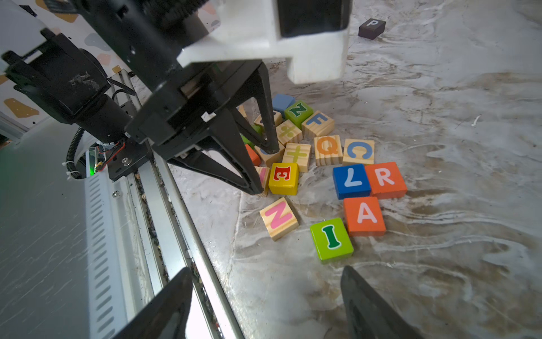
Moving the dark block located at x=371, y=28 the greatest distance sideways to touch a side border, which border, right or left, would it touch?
left
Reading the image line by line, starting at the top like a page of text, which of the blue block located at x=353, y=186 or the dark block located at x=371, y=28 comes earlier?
the dark block
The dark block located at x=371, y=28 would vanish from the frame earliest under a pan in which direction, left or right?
left
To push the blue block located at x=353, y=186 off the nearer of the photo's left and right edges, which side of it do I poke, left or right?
left
